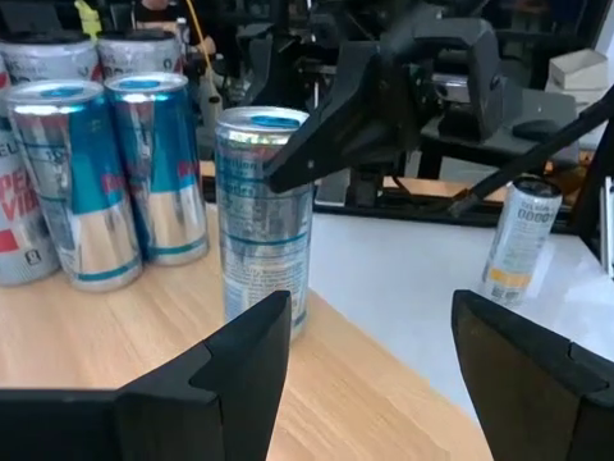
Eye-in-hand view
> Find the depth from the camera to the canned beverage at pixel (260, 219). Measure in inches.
8 inches
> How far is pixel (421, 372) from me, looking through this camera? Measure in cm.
43 centimeters
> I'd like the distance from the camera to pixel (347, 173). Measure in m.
0.79 meters
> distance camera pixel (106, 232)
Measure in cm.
28 centimeters
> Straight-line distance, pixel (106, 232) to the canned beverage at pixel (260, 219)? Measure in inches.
5 inches
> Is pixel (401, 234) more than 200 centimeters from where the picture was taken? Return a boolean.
false
